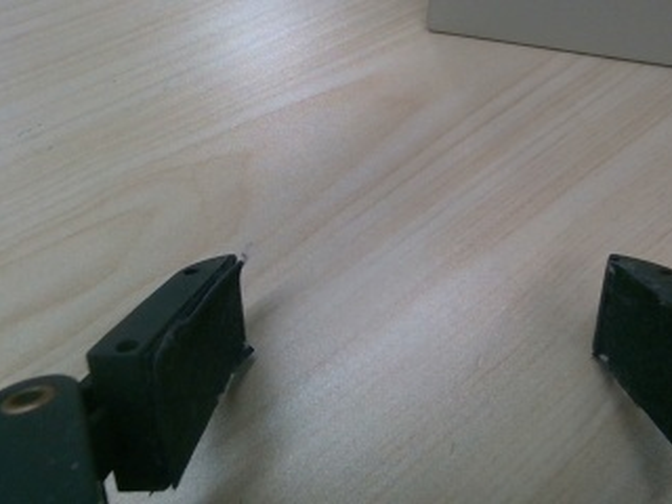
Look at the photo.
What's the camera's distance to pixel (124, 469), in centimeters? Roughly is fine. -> About 6 centimeters.
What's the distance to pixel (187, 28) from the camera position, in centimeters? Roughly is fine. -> 17 centimeters, roughly.
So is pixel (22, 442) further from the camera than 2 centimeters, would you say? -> yes
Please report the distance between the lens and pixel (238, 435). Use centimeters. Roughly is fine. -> I'd say 10 centimeters.
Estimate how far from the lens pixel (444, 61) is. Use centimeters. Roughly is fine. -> Depth: 15 centimeters.
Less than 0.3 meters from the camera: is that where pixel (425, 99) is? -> yes
